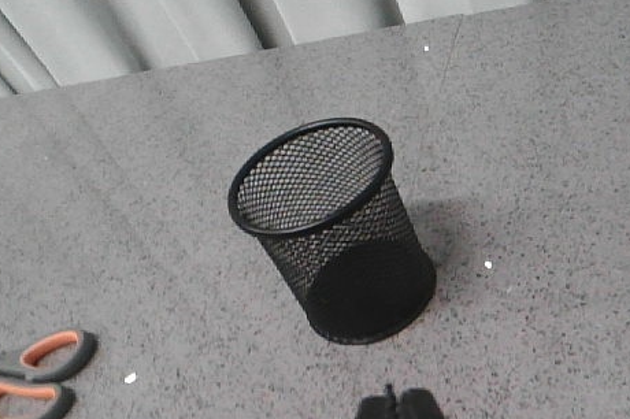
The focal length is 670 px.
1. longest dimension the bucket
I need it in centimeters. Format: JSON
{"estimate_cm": 12.4}
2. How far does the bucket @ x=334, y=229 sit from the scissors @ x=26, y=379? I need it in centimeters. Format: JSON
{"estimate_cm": 26.4}
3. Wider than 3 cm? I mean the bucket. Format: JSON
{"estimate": true}
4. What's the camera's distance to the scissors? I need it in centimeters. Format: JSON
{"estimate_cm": 44.1}
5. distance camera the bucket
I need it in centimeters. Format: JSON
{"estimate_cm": 31.5}
